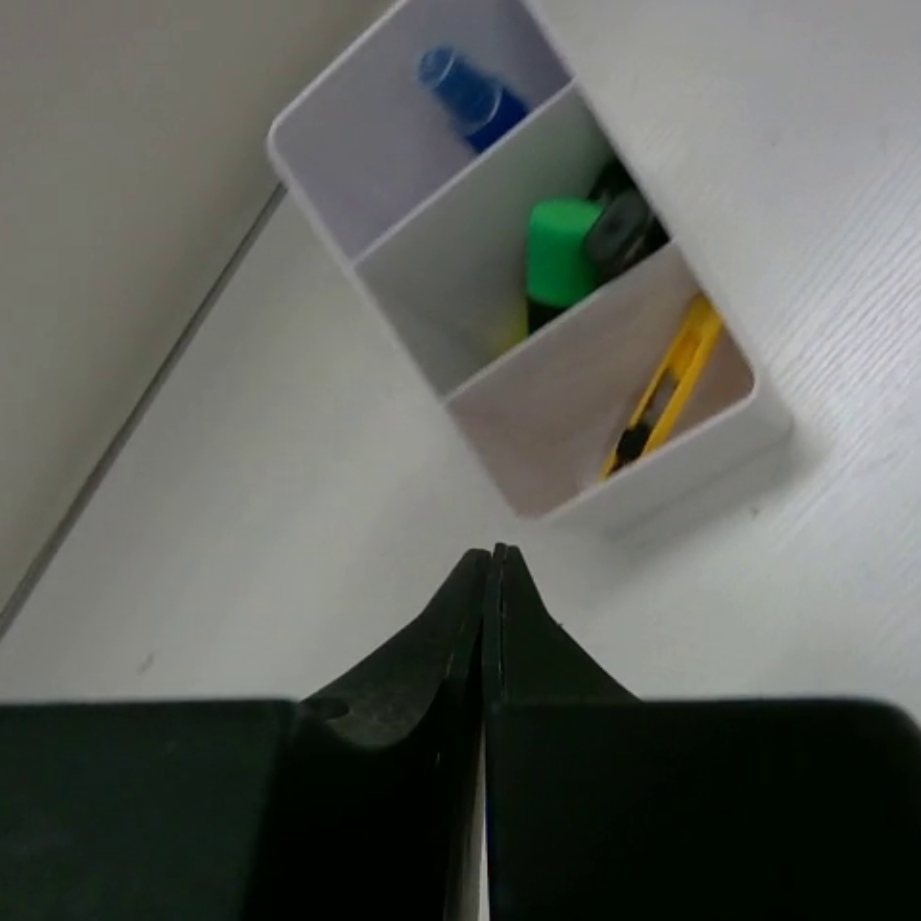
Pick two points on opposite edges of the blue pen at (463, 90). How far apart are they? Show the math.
Physical size ≈ 3.4 cm
Edge pixels: (426, 53), (505, 131)
Apparent size = √((505 − 426)² + (131 − 53)²) = 111 px
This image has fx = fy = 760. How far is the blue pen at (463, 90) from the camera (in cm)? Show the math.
Depth = focal length × physical size / apparent size = 760 × 3.4 / 111 = 23.3 cm
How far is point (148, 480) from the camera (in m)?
0.469
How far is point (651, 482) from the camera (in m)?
0.264
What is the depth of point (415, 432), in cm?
37.4
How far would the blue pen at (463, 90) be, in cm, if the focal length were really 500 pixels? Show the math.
Depth = focal length × physical size / apparent size = 500 × 3.4 / 111 = 15.3 cm
